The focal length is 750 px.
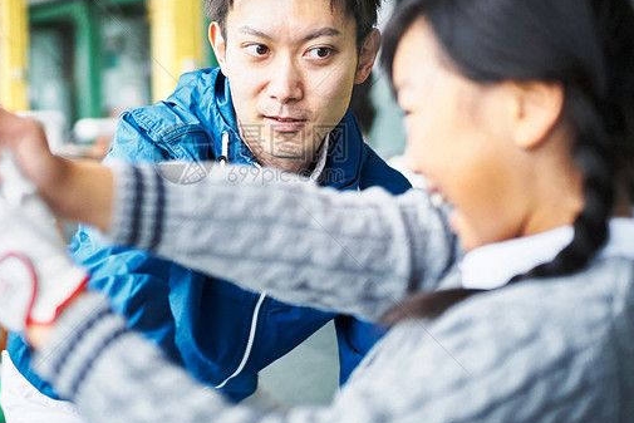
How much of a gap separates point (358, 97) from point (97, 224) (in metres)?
0.65

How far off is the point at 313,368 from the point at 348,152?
6.43 ft

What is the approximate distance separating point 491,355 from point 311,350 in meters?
2.49

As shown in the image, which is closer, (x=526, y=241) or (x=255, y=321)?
(x=526, y=241)

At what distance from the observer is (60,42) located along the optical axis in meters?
15.5

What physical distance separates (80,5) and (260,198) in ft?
33.9

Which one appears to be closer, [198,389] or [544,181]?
[198,389]

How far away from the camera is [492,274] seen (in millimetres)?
514

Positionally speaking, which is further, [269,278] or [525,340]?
[269,278]

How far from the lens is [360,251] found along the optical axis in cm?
63

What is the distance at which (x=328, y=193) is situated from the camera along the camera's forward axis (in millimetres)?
636

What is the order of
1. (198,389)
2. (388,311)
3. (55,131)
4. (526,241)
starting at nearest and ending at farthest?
1. (198,389)
2. (526,241)
3. (388,311)
4. (55,131)

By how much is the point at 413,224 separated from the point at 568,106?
0.21 m

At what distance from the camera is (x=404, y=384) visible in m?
0.42

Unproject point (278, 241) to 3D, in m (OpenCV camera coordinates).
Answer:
(-0.03, 0.02, 0.58)

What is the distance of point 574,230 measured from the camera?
0.49m

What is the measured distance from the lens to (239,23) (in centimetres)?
81

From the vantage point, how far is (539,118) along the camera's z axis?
48cm

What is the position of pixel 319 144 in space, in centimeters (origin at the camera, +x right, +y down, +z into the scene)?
(0, -8, 88)

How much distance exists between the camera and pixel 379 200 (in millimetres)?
673

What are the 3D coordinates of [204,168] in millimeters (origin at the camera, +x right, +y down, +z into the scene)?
(-100, -38, 654)

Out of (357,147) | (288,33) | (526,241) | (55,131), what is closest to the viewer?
(526,241)

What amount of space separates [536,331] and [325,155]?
49cm
